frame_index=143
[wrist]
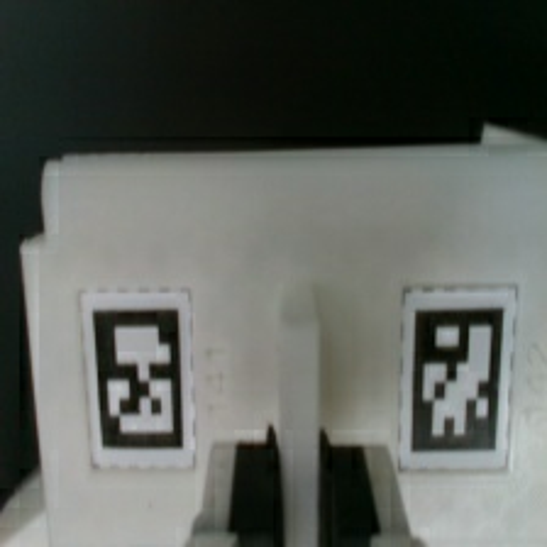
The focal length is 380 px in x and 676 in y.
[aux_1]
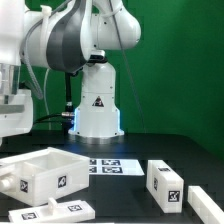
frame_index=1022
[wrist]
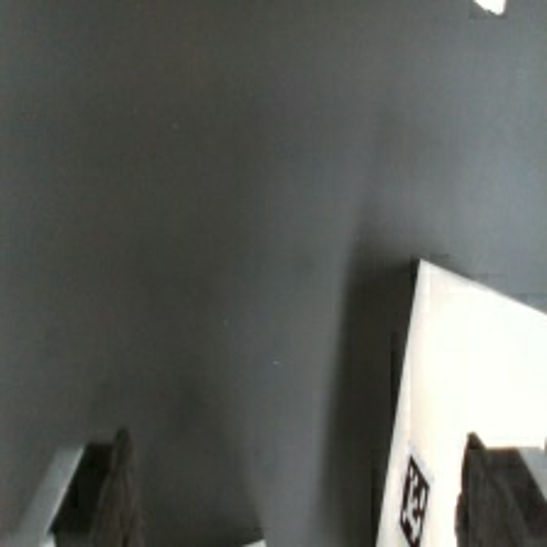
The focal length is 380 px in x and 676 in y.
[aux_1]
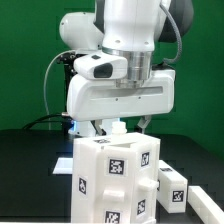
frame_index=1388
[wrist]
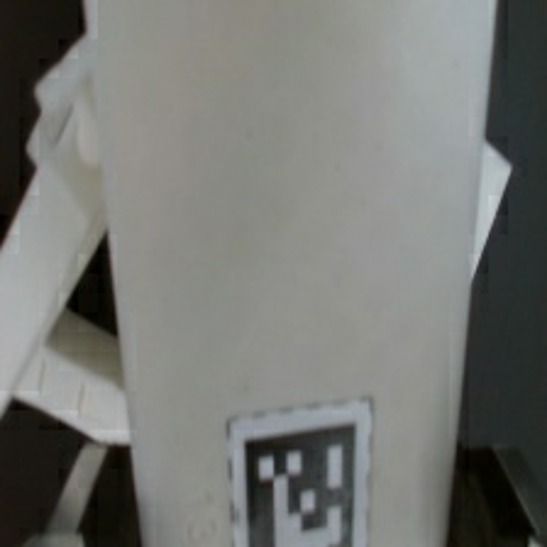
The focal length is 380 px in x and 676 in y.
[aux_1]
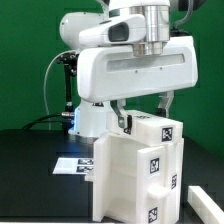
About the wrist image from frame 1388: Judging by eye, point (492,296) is 26.2 centimetres from the camera.
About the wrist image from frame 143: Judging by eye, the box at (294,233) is 8.5 centimetres from the camera.
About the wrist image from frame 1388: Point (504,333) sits 26.9 centimetres from the camera.
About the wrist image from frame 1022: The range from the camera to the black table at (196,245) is 19.0 centimetres.
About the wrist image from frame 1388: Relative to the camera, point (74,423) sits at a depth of 20.8 centimetres.
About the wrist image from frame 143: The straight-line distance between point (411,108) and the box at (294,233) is 9.6 centimetres.
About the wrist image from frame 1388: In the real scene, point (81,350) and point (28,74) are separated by 8.6 centimetres, point to point.
